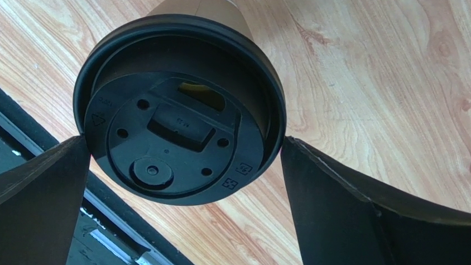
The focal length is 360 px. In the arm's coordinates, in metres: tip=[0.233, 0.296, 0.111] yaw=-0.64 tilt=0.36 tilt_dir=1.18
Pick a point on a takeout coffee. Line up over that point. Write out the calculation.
Takeout coffee: pixel (181, 124)
Going straight down, the gripper lands at: (183, 143)
Offset right in the image ~ 0.001 m
Offset up in the image ~ 0.014 m
Image right, in the arm's axes = (cos(yaw), sin(yaw)) = (cos(-0.64), sin(-0.64)) = (0.802, -0.597)
Image up, in the arm's axes = (-sin(yaw), cos(yaw)) = (0.597, 0.802)
Move = offset right * image right + offset up * image up = 0.001 * (0.802, -0.597) + 0.014 * (0.597, 0.802) = (0.009, 0.011) m
Target = tip + move = (0.233, 0.296) + (0.009, 0.011) = (0.242, 0.307) m
Length of the move = sqrt(0.009**2 + 0.011**2) = 0.014 m
Lined up before the move (within 0.02 m)? 0.014 < 0.02, so yes
